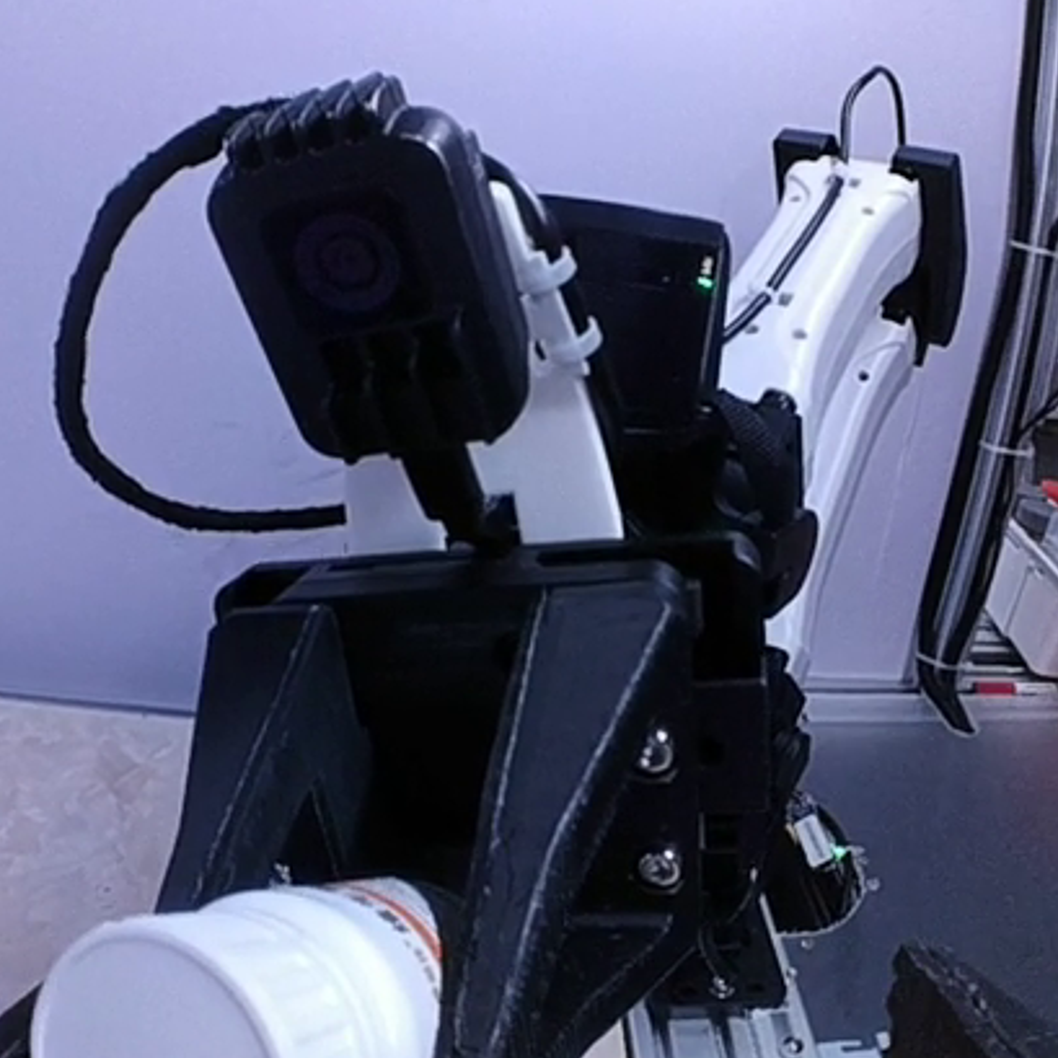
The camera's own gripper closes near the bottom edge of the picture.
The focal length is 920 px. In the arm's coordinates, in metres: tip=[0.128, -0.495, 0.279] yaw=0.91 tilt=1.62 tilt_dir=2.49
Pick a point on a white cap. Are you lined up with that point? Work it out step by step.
White cap: at (205, 1043)
Spot straight below the gripper: (503, 1017)
Offset right in the image ≈ -0.026 m
Offset up in the image ≈ -0.024 m
Image right, in the arm's axes = (cos(yaw), sin(yaw)) = (cos(0.91), sin(0.91)) = (0.614, 0.790)
Image up, in the arm's axes = (-sin(yaw), cos(yaw)) = (-0.790, 0.614)
Move = offset right · image right + offset up · image up = -0.026 · (0.614, 0.790) + (-0.024) · (-0.790, 0.614) = (0.003, -0.035) m
Goal = tip + move = (0.128, -0.495) + (0.003, -0.035) = (0.131, -0.530) m
Distance to move = √(0.003² + (-0.035)²) = 0.035 m
Lined up (within 0.02 m)? 0.035 ≥ 0.02, so no
